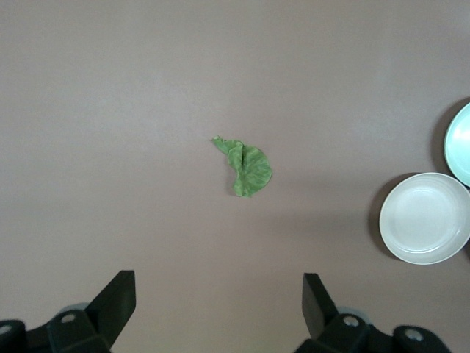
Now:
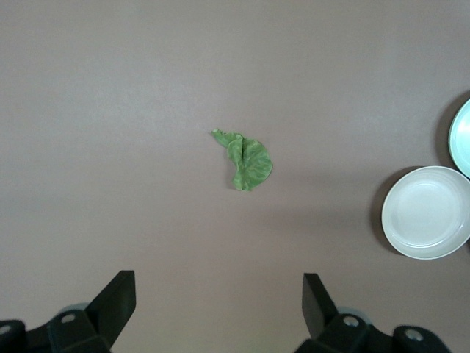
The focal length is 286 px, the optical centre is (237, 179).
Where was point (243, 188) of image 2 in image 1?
[243, 194]
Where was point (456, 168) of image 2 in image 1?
[452, 175]
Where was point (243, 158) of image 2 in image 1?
[243, 165]
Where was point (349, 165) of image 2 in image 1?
[347, 171]
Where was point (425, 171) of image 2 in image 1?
[422, 178]
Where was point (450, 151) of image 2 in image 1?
[446, 158]
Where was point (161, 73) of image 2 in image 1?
[163, 82]
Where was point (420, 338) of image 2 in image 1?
on the gripper
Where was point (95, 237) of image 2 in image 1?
[98, 243]
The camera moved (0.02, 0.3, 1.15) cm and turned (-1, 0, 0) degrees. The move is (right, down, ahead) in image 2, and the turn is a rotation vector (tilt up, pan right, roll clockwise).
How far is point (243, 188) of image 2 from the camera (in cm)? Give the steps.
Match in image 1: (243, 194)
Lens distortion: small
Without the rotation = (243, 194) rotated by (1, 0, 0) degrees = (243, 189)
Disparity in y = 189 − 188 = 1 px, too small to triangulate
Estimated depth ≈ 59.1 cm
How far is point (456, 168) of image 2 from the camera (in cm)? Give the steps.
Match in image 1: (452, 175)
Lens distortion: small
Without the rotation = (452, 175) rotated by (1, 0, 0) degrees = (452, 170)
Disparity in x = 452 − 456 = -4 px, too small to triangulate
Estimated depth ≈ 59.2 cm
